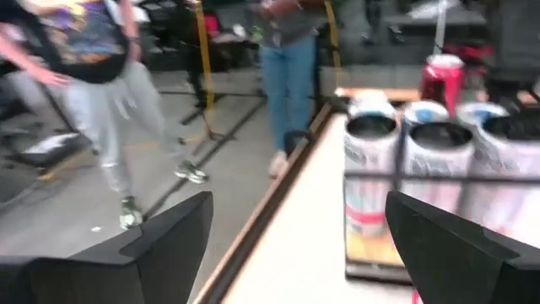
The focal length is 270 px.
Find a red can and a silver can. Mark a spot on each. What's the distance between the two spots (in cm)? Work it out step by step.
Red can: at (443, 73), depth ≈ 48.3 cm
Silver can: at (372, 131), depth ≈ 28.6 cm
Offset in the image plane ≈ 23.5 cm
Depth offset = 48.3 - 28.6 = 19.7 cm
Total distance = √(offset in the image plane² + depth offset²) = √(23.5² + 19.7²) = 30.7 cm
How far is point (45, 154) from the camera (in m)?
2.613
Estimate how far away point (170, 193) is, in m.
1.991
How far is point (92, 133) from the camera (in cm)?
150.4
